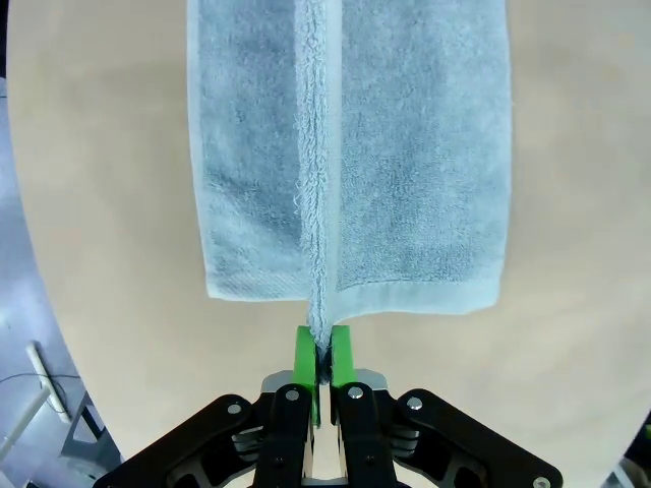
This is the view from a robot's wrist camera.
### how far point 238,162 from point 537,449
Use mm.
378 millimeters

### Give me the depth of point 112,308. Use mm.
225 millimeters

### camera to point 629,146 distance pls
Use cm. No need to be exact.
19 centimeters

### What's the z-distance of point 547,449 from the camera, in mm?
295 millimeters

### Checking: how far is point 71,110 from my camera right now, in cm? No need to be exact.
18 centimeters

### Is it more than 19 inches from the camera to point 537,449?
no

